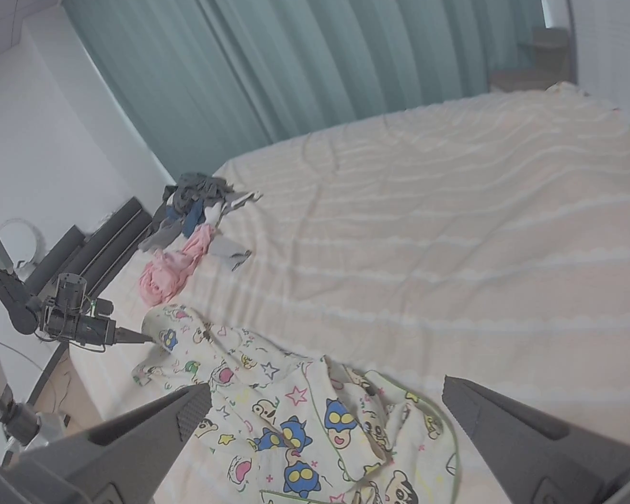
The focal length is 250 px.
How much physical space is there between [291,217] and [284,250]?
142 mm

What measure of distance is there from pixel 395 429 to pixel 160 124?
272.6cm

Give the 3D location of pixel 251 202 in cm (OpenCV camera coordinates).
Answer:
(-22.6, -17.6, 86.0)

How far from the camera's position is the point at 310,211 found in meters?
0.645

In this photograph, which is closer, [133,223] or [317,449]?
[317,449]

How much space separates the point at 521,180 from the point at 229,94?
1816mm

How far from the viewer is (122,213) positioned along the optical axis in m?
2.157

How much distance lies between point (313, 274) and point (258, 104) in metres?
1.508

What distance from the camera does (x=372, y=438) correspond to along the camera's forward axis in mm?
202

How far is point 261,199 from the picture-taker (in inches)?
33.96

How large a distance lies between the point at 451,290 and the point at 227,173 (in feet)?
4.423

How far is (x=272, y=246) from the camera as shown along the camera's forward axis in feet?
1.936

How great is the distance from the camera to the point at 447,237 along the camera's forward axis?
389 millimetres

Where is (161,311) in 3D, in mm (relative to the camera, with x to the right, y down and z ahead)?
(-339, 129, 488)

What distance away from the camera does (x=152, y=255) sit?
97.0 centimetres

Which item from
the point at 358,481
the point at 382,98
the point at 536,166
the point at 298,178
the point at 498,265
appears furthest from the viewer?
the point at 382,98

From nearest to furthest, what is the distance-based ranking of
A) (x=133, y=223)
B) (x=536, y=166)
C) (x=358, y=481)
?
(x=358, y=481) → (x=536, y=166) → (x=133, y=223)

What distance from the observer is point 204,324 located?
0.458m

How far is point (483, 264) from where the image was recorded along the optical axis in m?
0.310

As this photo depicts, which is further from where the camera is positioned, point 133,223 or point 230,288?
point 133,223

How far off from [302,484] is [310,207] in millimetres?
580

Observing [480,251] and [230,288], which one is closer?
[480,251]

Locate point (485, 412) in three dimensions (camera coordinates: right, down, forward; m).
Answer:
(0.055, 0.051, 0.060)
